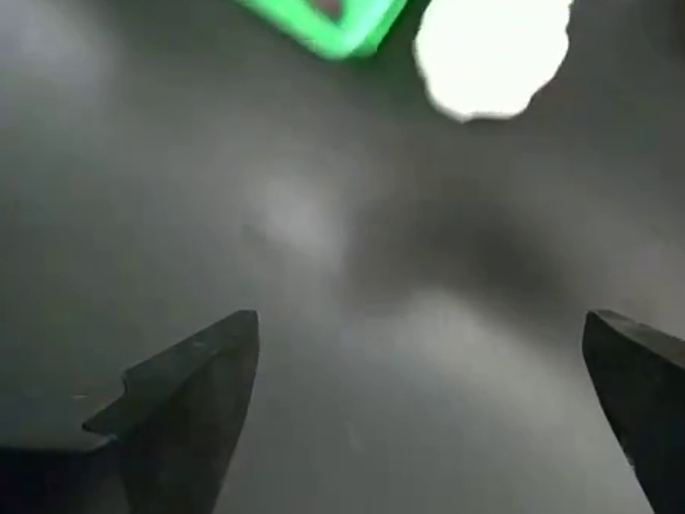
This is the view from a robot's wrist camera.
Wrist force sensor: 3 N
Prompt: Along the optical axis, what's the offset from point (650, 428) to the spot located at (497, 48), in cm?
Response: 9.9 centimeters.

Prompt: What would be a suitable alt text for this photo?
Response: An open black gripper over a smooth grey surface, with a bright white object and part of a green object at the top.

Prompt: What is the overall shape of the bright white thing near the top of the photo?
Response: Roundish with a bumpy edge

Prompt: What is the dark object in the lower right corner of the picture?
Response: It is one of the gripper's fingers.

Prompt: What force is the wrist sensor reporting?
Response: 3 N

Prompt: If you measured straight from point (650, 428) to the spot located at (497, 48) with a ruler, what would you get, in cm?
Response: 14.6 centimeters.

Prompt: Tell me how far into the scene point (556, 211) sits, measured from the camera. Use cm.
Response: 21.5 centimeters.

